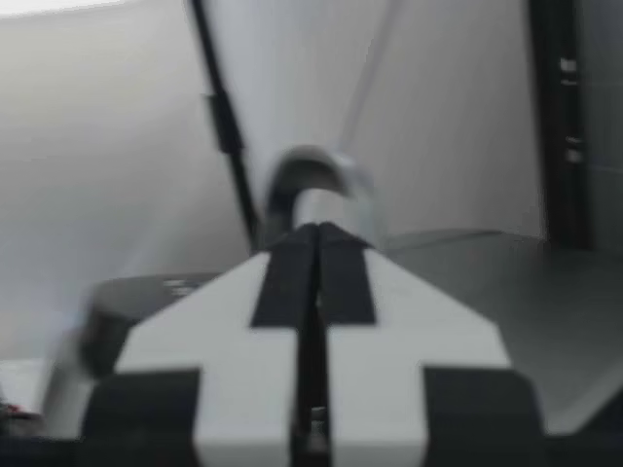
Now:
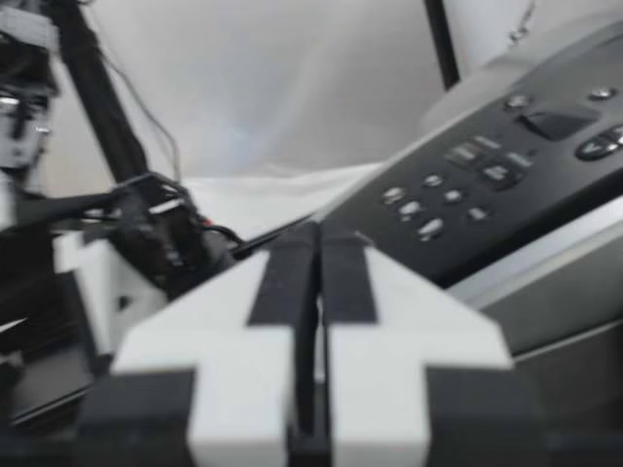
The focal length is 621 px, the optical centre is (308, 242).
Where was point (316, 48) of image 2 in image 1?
[145, 238]
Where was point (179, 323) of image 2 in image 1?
on the gripper
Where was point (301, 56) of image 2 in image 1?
[131, 245]
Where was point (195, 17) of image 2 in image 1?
[29, 207]
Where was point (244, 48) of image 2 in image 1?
[76, 236]
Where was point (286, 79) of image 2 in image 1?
[116, 265]
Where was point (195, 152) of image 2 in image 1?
[20, 332]
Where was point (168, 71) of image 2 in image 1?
out of view
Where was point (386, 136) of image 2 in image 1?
hidden
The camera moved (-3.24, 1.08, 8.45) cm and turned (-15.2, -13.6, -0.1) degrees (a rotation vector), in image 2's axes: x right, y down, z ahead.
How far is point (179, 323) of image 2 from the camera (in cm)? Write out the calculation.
Same point in image 1: it moves with the camera, so can't triangulate
Estimated depth: about 7.4 cm
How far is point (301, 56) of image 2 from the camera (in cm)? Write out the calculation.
Same point in image 1: (131, 245)
Lens distortion: small
Corrected for the turn = (131, 245) rotated by (15.2, 13.6, 0.1) degrees = (281, 79)
Shift in y = 79 - 56 = 23 px
Pixels from centre = 79 - 242 = -163 px
Depth = (focal length * move down - pixels from centre * move ahead) / shift = (621 * 1.08 - (-163) * 8.45) / 23 = (670.68 - (-1377.35)) / 23 = 2048.03 / 23 = 89.0 cm
